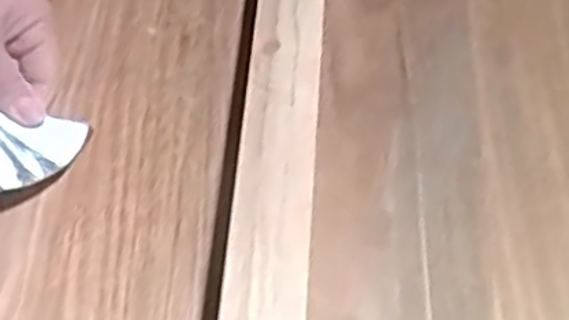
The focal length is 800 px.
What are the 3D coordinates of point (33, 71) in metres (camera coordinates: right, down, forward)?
(-0.145, -0.051, 0.466)

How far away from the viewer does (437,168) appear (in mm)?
467

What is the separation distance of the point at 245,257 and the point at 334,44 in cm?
18.4

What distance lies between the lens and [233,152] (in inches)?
18.43

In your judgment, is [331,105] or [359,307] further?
[331,105]

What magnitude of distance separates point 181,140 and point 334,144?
0.301 feet

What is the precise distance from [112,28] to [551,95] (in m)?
0.29

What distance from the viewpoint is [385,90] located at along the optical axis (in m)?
0.50

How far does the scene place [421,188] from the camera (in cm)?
46.1

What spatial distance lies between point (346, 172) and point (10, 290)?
0.20 meters

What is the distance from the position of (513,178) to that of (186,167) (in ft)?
0.63

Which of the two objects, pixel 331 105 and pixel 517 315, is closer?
pixel 517 315

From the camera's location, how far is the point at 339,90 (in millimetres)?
505

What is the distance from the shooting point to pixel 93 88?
489 millimetres

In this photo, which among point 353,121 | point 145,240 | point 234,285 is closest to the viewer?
point 234,285

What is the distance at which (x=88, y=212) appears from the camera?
444mm

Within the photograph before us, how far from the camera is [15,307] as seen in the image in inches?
16.42

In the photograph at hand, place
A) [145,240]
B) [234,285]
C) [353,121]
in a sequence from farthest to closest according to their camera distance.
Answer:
[353,121], [145,240], [234,285]

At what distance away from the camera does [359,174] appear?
472 mm

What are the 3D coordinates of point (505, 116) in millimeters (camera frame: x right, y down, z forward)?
(135, -26, 484)

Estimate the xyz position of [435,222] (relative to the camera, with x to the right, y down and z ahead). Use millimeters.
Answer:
(86, 35, 454)

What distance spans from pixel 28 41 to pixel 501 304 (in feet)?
1.00
